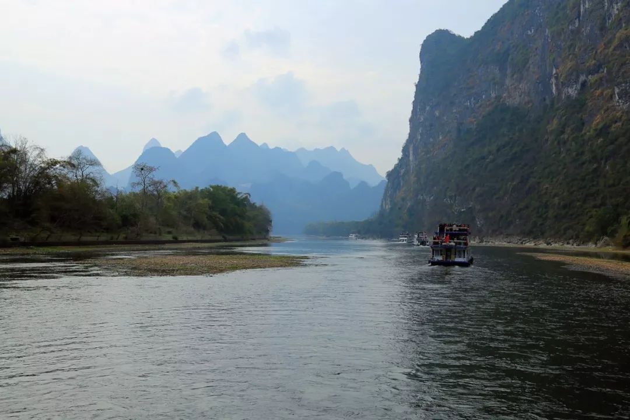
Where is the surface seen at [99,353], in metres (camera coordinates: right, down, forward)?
(-10.24, 6.83, 22.72)

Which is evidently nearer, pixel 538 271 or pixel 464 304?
pixel 464 304

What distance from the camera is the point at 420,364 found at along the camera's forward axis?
21.5 meters

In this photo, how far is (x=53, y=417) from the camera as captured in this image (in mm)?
15156

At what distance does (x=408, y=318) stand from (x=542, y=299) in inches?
622

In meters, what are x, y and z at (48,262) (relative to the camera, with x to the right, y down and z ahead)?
(-42.42, 8.30, 76.00)

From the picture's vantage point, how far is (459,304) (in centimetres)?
3825

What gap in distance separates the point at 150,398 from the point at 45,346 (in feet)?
33.7

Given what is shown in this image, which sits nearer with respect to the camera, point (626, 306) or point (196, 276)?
point (626, 306)

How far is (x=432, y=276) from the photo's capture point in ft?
206

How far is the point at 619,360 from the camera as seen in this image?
21.8m

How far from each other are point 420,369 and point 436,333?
726 centimetres

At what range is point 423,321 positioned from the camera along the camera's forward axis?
3147cm

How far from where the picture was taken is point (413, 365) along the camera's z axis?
2128cm

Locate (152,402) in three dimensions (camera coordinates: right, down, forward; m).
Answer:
(-5.60, 6.63, 16.48)

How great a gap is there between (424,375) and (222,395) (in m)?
8.26

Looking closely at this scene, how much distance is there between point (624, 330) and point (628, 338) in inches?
89.4

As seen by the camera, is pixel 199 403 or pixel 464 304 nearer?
pixel 199 403

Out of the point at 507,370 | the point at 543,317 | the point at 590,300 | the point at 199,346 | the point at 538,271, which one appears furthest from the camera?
the point at 538,271

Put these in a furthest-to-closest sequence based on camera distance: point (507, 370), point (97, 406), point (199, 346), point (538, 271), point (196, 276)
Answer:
point (538, 271) → point (196, 276) → point (199, 346) → point (507, 370) → point (97, 406)

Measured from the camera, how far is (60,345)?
79.6 feet

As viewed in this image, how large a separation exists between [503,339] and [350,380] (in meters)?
11.3

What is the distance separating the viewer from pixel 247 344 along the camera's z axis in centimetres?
2473
